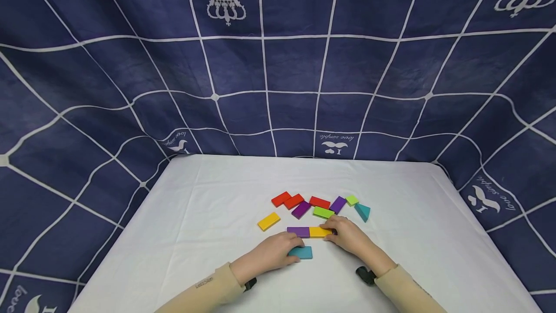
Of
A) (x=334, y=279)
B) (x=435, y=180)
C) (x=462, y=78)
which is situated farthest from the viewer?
(x=435, y=180)

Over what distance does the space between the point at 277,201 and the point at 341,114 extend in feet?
1.177

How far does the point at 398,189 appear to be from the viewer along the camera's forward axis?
0.644 meters

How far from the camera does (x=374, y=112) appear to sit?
0.590 metres

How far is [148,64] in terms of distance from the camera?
0.542m

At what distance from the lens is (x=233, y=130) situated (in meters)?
0.670

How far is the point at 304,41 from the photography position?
470mm

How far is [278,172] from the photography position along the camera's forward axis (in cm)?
70.9

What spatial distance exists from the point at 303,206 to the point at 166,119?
1.756 feet

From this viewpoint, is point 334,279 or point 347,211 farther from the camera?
point 347,211

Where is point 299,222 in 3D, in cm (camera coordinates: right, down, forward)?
(5.1, 20.9, 56.5)

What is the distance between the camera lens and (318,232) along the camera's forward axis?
53.8 cm

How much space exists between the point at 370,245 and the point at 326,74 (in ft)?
1.546

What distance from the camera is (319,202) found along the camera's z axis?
60.9cm

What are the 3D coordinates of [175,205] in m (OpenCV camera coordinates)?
(-0.332, 0.168, 0.623)

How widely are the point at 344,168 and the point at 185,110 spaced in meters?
0.577

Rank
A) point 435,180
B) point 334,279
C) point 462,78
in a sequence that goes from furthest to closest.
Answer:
1. point 435,180
2. point 462,78
3. point 334,279

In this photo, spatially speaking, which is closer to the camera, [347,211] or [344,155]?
[347,211]

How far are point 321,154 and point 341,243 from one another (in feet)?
1.283

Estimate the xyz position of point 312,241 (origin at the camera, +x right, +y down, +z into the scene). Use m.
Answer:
(0.081, 0.250, 0.528)

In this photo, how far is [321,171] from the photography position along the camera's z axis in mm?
702

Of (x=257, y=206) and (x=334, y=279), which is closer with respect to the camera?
(x=334, y=279)

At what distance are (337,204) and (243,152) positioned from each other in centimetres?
40.6
